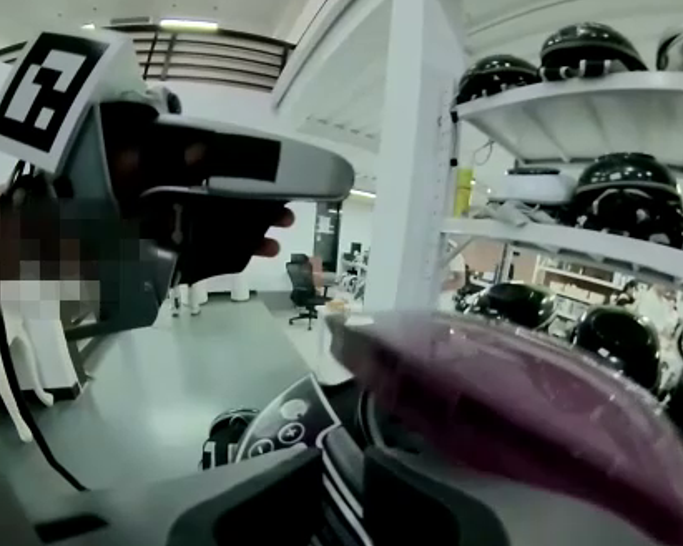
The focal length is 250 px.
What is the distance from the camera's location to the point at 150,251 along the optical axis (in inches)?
4.28

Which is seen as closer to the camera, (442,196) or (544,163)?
(442,196)

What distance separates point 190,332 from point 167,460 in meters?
1.84

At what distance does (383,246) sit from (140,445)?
170.5 cm

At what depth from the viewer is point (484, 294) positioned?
2.998ft

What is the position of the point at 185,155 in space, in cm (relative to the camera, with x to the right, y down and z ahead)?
(-6.7, -5.4, 9.8)

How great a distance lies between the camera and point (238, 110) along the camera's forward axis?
9.177ft

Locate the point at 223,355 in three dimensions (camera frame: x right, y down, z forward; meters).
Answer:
(-1.132, 0.758, 2.166)

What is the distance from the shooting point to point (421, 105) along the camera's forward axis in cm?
83.4

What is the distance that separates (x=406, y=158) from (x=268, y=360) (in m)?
1.99

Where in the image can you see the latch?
(349, 525)

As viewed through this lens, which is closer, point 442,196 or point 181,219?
point 181,219

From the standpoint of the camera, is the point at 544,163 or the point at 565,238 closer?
the point at 565,238

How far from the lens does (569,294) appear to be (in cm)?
364.1

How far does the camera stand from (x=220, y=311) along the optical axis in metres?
3.44

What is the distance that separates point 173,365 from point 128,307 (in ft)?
7.71

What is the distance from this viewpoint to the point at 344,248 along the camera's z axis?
653.4cm

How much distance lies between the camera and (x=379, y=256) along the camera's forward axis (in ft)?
3.34
